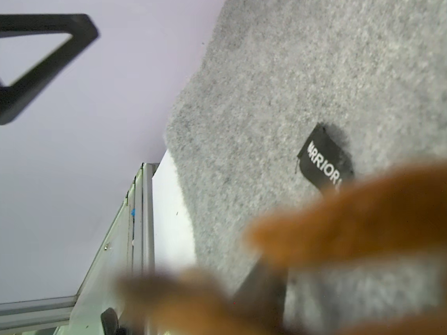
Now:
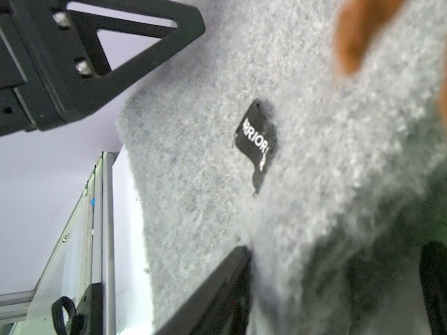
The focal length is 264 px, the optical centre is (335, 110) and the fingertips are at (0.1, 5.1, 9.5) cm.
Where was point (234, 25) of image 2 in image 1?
[290, 42]
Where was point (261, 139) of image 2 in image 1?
[332, 169]
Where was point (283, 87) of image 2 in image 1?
[354, 112]
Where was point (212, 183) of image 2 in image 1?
[270, 210]
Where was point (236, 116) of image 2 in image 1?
[296, 139]
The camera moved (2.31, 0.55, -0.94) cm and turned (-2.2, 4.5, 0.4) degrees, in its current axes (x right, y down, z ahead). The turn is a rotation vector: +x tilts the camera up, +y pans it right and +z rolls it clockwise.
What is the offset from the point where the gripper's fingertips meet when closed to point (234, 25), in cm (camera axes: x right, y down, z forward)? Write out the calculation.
In image 1: (290, 42)
Lens distortion: small
With the camera's turn undone = (290, 42) rotated by (2.2, -4.5, -0.4) degrees = (267, 30)
Parallax in x = 267 - 234 = 33 px
Pixels from centre = 267 - 335 = -68 px
Depth = (focal length * move right - pixels from centre * move ahead) / parallax = (264 * 2.31 - (-68) * (-0.94)) / 33 = (609.84 - 63.92) / 33 = 545.92 / 33 = 16.5 cm
Right of the camera ~ -6.3 cm
Down from the camera ~ -4.9 cm
Offset = (right, down, depth) - fingertips = (-6.3, -4.9, 16.5) - (0.1, 5.1, 9.5) = (-6.4, -10.0, 7.0) cm
Between the fingers? no
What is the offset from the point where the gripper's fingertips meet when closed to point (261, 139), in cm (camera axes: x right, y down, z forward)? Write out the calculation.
In image 1: (332, 169)
Lens distortion: small
With the camera's turn undone = (332, 169) rotated by (2.2, -4.5, -0.4) degrees = (312, 159)
Parallax in x = 312 - 261 = 51 px
Pixels from centre = 312 - 335 = -23 px
Depth = (focal length * move right - pixels from centre * move ahead) / parallax = (264 * 2.31 - (-23) * (-0.94)) / 51 = (609.84 - 21.62) / 51 = 588.22 / 51 = 11.5 cm
Right of the camera = (x - centre x) * depth / focal length = (261 - 335) * 11.5 / 264 = -3.2 cm
Down from the camera = (y - centre y) * depth / focal length = (139 - 110) * 11.5 / 264 = 1.3 cm
Offset = (right, down, depth) - fingertips = (-3.2, 1.3, 11.5) - (0.1, 5.1, 9.5) = (-3.3, -3.8, 2.0) cm
Between the fingers? no
